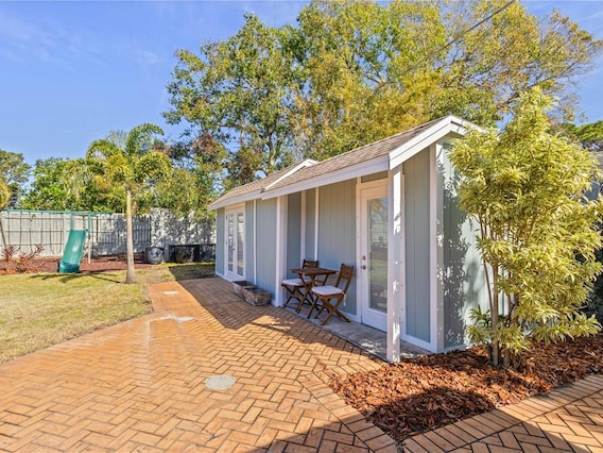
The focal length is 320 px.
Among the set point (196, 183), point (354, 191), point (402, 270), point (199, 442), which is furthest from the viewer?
point (196, 183)

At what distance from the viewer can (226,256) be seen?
11268mm

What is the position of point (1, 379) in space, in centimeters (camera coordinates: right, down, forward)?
(-355, 180, 370)

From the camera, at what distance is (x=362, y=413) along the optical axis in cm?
301

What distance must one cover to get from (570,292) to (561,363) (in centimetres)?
116

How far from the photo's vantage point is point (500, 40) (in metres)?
15.5

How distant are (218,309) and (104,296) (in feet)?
11.4

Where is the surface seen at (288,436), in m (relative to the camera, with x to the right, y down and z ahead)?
(-0.11, 1.72, 2.66)

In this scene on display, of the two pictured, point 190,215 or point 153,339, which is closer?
point 153,339

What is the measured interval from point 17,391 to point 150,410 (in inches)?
66.5

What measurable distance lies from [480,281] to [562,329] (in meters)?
1.29

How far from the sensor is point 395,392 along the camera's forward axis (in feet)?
10.9

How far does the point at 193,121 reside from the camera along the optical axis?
692 inches

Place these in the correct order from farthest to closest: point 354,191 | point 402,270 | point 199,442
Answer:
point 354,191 → point 402,270 → point 199,442

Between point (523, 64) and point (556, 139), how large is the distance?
50.7 feet

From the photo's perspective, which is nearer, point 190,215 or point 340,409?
point 340,409

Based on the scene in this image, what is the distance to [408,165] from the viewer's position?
4.80 m

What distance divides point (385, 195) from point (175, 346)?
13.0ft

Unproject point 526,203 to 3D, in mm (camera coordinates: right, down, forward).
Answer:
(2285, -234, 3401)

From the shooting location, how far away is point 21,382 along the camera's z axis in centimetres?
362

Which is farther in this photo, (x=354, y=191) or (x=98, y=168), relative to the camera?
(x=98, y=168)

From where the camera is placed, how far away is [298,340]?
5.01m

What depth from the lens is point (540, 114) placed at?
3.44 m
